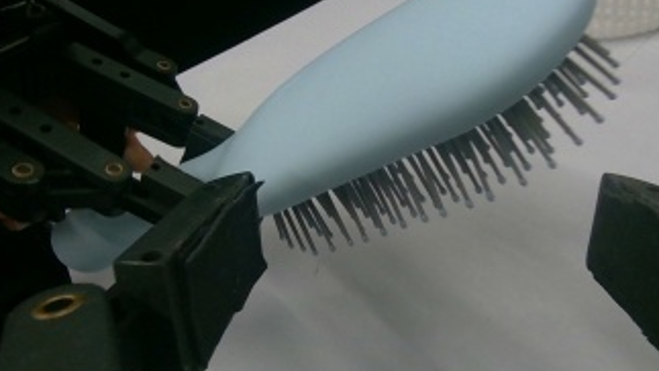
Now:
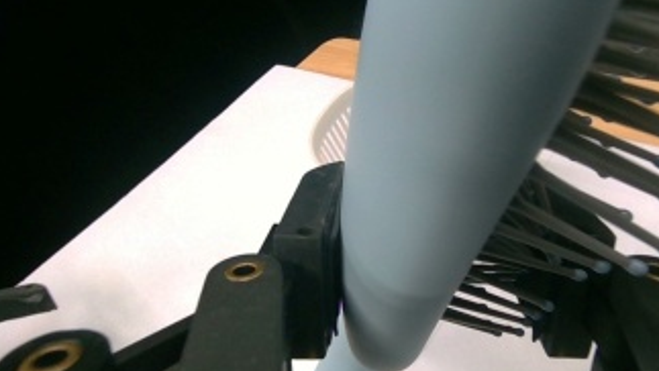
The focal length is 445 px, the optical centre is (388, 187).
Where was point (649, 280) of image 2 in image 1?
on the gripper
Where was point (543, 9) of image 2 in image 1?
out of view
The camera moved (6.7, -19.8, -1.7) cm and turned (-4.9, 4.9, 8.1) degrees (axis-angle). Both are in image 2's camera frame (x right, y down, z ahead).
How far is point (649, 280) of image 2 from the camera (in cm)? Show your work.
In image 1: it moves with the camera, so can't triangulate
Depth ≈ 6.9 cm
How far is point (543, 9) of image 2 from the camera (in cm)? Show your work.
In image 1: out of view, so can't triangulate
Depth ≈ 4.1 cm
